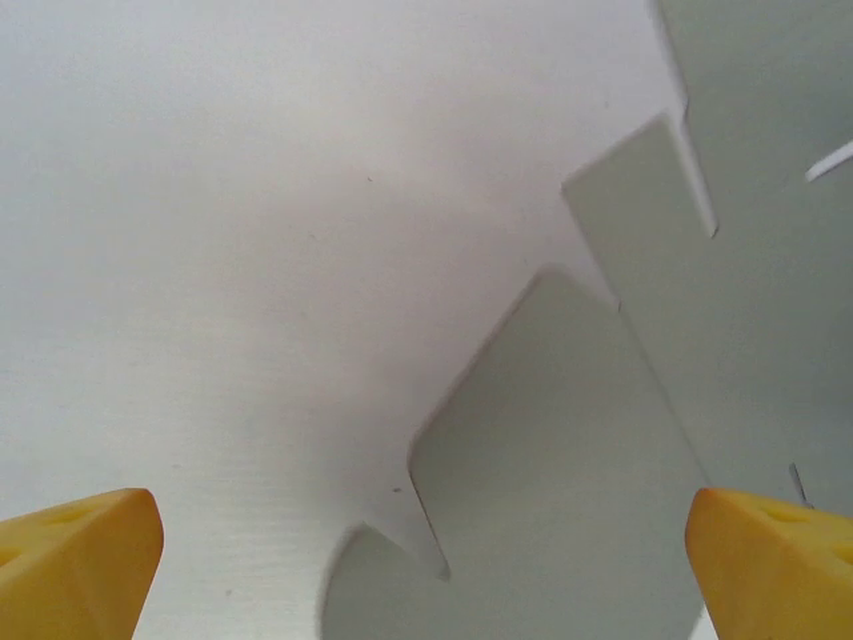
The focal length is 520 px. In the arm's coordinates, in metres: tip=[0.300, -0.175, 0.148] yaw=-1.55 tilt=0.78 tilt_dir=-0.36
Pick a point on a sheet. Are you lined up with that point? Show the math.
Sheet: pixel (573, 467)
Spot straight below the gripper: (320, 481)
Error right in the image ≈ 0.118 m
Error up in the image ≈ 0.006 m
Image right, in the arm's axes = (cos(yaw), sin(yaw)) = (cos(-1.55), sin(-1.55)) = (0.021, -1.000)
Image up, in the arm's axes = (-sin(yaw), cos(yaw)) = (1.000, 0.021)
Move = error right × image right + error up × image up = 0.118 × (0.021, -1.000) + 0.006 × (1.000, 0.021) = (0.008, -0.118) m
New position = tip + move = (0.300, -0.175) + (0.008, -0.118) = (0.308, -0.293) m
Distance to move = √(0.008² + (-0.118)²) = 0.118 m
Lined up (within 0.02 m)? 0.118 ≥ 0.02, so no
